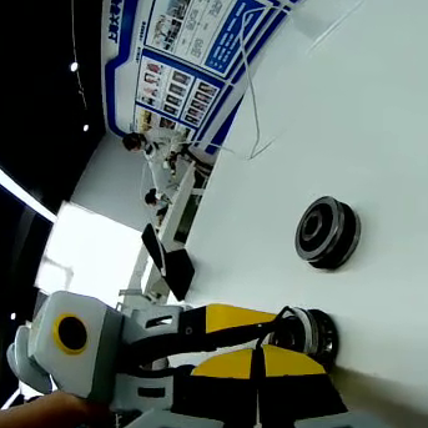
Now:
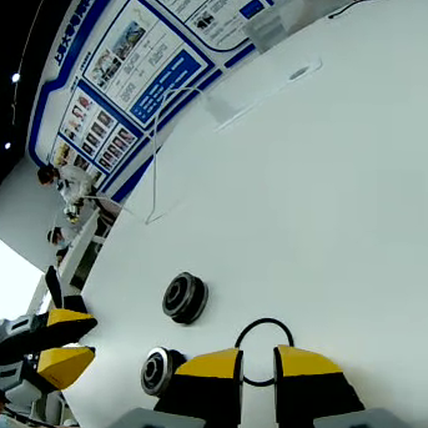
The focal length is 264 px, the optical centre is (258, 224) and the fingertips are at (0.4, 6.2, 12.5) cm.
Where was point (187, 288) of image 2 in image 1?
[334, 219]
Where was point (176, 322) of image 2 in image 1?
[317, 268]
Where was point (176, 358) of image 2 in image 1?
[320, 320]
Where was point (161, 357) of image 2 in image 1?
[299, 320]
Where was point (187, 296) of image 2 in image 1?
[335, 229]
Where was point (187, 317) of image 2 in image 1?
[335, 259]
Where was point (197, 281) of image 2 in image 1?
[345, 207]
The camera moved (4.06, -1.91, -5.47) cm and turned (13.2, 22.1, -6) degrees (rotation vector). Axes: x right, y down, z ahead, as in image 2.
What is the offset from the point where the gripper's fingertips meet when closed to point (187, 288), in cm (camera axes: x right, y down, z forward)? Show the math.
Match in image 1: (334, 219)
Lens distortion: too large to triangulate
Depth ≈ 20.3 cm
Right of the camera ≈ -5.7 cm
Down from the camera ≈ 5.2 cm
From the fingertips = (right, down, depth) - fingertips = (-5.7, 5.2, 20.3) - (0.4, 6.2, 12.5) = (-6.1, -1.0, 7.8) cm
If I closed now, would that point be between the fingertips? no
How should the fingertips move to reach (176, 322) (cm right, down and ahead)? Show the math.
Match in image 1: (317, 268)
Lens distortion: too large to triangulate
Depth ≈ 20.7 cm
Right of the camera ≈ -7.0 cm
Down from the camera ≈ 8.4 cm
From the fingertips = (right, down, depth) - fingertips = (-7.0, 8.4, 20.7) - (0.4, 6.2, 12.5) = (-7.4, 2.2, 8.2) cm
If I closed now, would that point be between the fingertips? no
